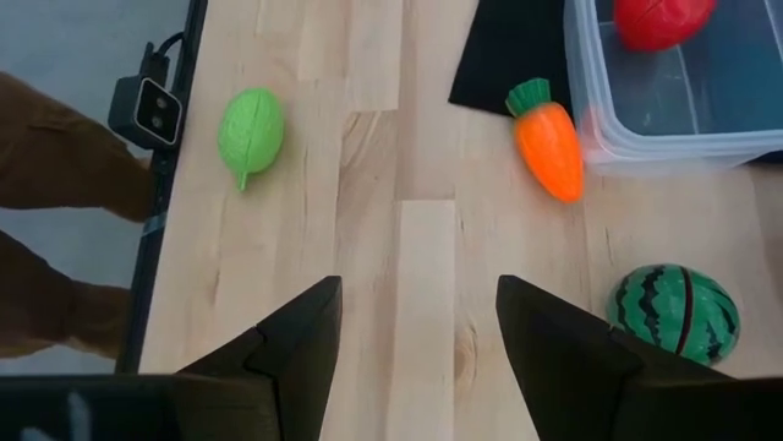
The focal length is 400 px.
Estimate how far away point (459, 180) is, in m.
0.302
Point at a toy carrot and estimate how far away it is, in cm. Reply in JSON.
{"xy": [545, 132], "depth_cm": 26.4}
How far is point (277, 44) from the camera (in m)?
0.363
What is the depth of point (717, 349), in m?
0.201
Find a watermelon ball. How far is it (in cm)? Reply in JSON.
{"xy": [669, 306], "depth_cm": 20.6}
